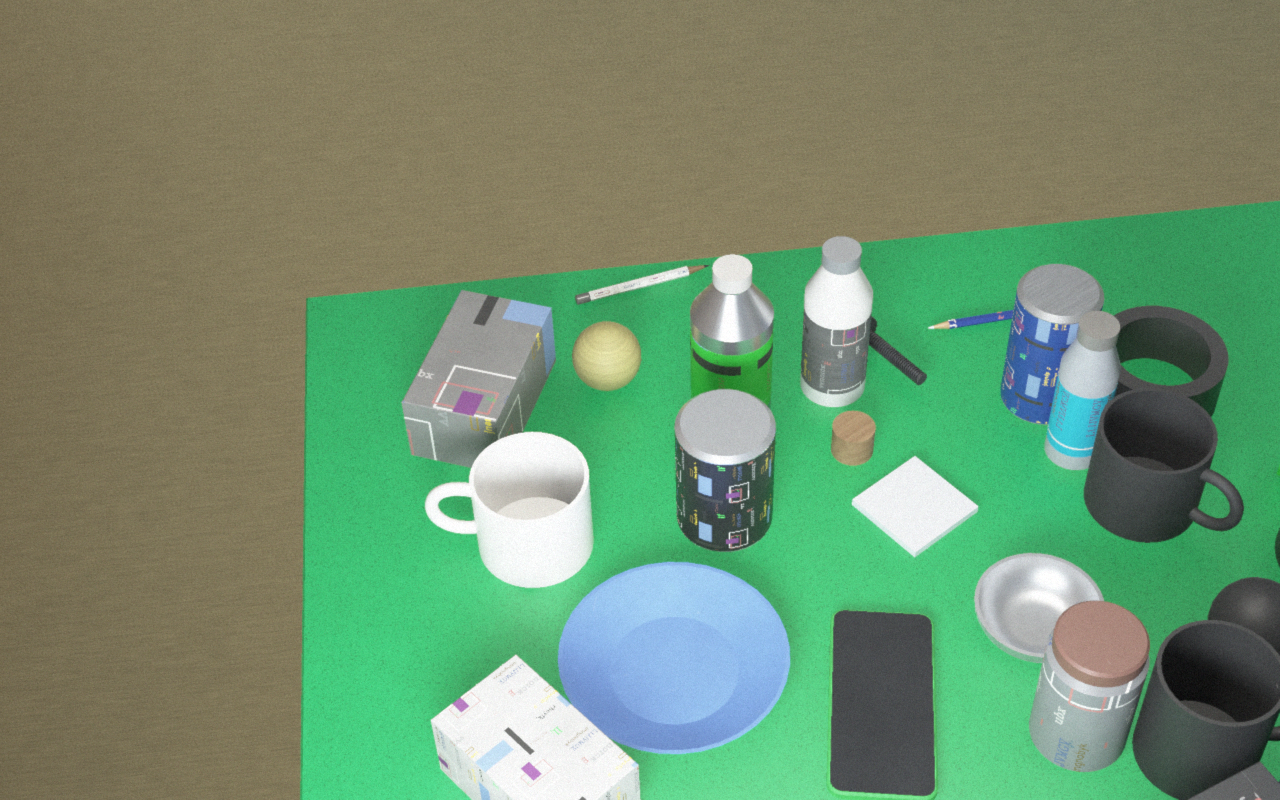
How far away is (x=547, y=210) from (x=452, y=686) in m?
1.366

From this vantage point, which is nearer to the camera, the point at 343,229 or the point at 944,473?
the point at 944,473

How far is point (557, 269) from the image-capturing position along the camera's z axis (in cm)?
252.7

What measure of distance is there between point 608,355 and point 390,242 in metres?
1.153

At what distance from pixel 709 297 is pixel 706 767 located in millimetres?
359

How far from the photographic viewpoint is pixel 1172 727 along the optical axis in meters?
1.207

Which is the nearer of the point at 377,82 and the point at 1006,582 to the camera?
the point at 1006,582

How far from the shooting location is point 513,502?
144.0cm

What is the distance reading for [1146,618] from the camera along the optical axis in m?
1.353

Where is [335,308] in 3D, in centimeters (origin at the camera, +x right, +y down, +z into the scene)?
(-26.4, -7.9, 160.0)

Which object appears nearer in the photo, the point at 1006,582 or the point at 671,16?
the point at 1006,582

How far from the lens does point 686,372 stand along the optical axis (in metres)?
1.536

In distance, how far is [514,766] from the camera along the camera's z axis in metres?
1.210

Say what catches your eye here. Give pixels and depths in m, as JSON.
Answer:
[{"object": "bottle", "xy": [836, 326], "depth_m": 1.437}, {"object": "pencil", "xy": [637, 284], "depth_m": 1.600}]

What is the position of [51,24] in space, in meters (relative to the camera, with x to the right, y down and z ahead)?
(-0.940, -0.600, 2.951)

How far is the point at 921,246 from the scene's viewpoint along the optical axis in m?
1.633

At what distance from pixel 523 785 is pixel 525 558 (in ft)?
0.691

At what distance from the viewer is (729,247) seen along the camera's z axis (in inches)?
100.29
